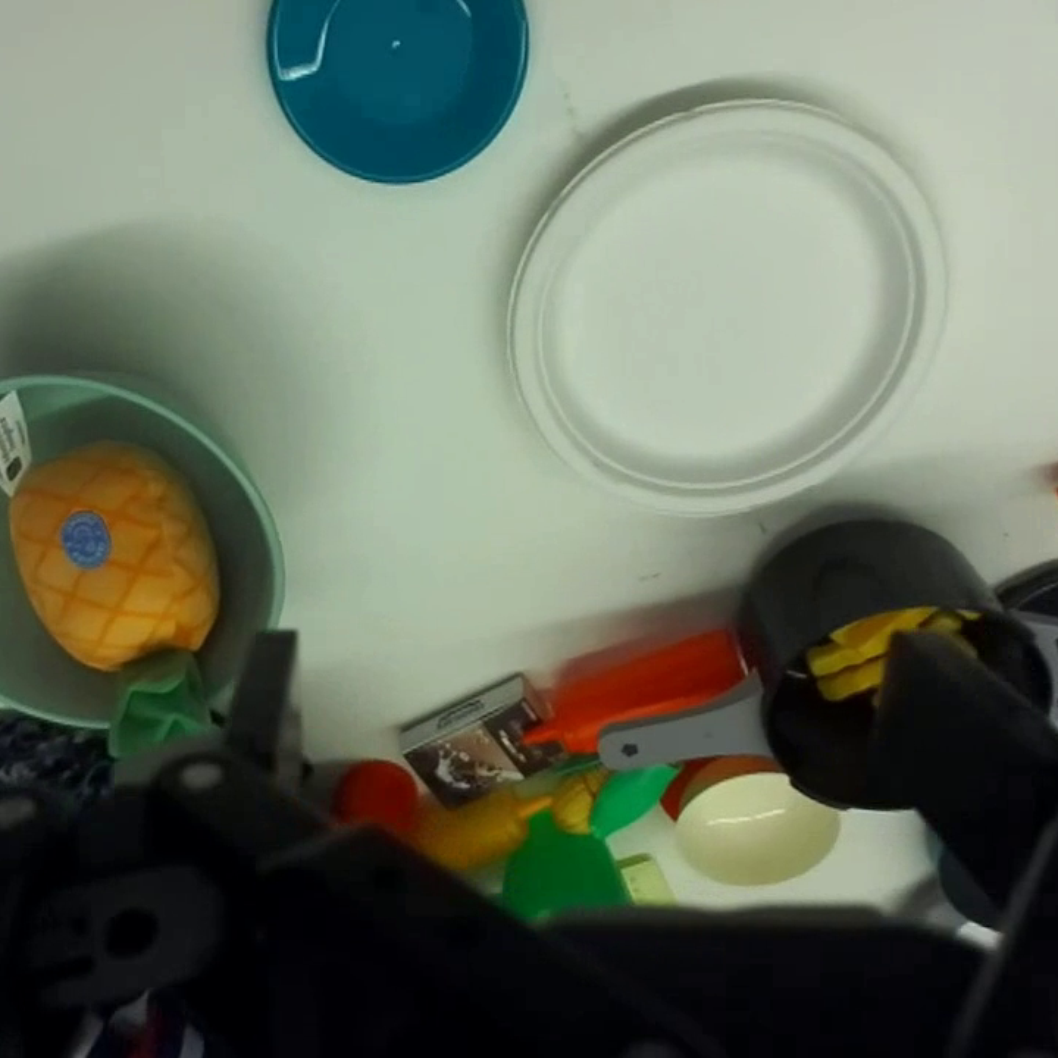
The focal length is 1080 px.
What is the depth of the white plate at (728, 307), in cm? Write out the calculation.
True size ≈ 17.2 cm
Opposite edges: (579, 469), (870, 139)
Apparent size = √((870 − 579)² + (469 − 139)²) = 440 px
Distance from the camera = focal length × true size ÷ apparent size = 1080 × 17.2 ÷ 440 = 42.2 cm
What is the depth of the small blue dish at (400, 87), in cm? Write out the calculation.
True size ≈ 9.5 cm
Opposite edges: (274, 92), (520, 92)
Apparent size = 520 − 274 = 246 px
Distance from the camera = focal length × true size ÷ apparent size = 1080 × 9.5 ÷ 246 = 41.7 cm
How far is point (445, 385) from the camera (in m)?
0.484
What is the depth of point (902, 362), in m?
0.453
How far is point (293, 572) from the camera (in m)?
0.537
